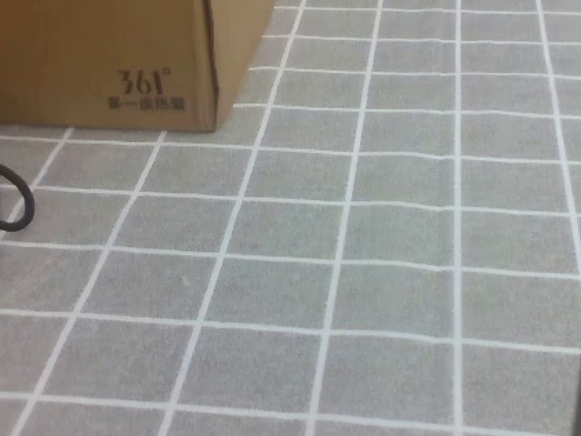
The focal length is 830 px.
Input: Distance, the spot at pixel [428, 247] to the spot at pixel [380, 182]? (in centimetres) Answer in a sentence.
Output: As the crow flies, the spot at pixel [428, 247] to the spot at pixel [380, 182] is 4.9 cm.
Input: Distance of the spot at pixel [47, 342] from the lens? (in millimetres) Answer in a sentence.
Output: The camera is separated from the spot at pixel [47, 342] by 311 mm.
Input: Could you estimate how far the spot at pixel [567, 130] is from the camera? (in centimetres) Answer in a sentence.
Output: The distance from the camera to the spot at pixel [567, 130] is 40.4 cm.
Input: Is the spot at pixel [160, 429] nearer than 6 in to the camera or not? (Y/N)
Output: N
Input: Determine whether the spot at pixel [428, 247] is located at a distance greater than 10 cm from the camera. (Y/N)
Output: Y
